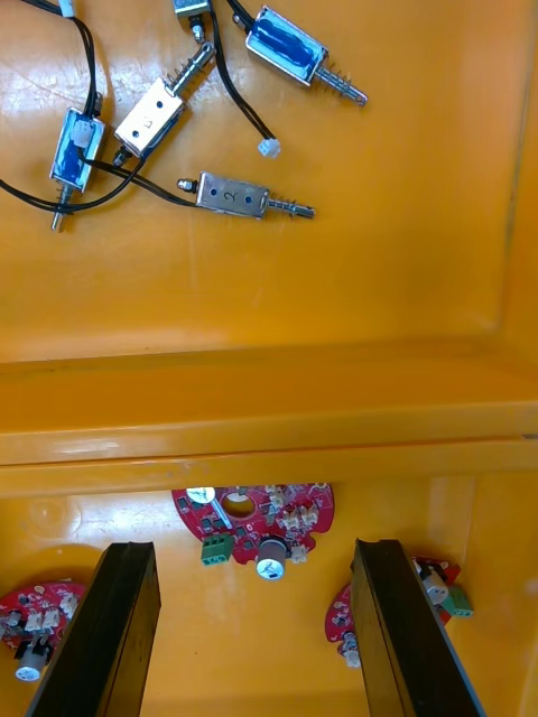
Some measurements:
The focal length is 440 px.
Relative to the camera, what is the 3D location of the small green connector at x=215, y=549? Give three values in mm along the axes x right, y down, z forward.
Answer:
(-24, 116, 251)
